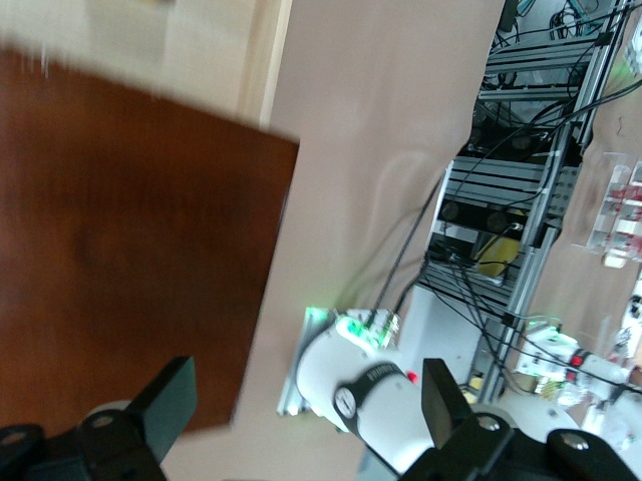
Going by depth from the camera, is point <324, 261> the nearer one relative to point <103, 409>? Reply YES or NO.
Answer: NO
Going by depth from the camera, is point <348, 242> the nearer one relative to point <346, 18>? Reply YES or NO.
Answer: NO
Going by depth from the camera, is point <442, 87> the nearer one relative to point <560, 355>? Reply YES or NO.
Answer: YES
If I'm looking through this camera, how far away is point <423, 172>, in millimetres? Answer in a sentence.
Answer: That's 735 mm.
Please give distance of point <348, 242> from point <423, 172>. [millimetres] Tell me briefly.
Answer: approx 211 mm
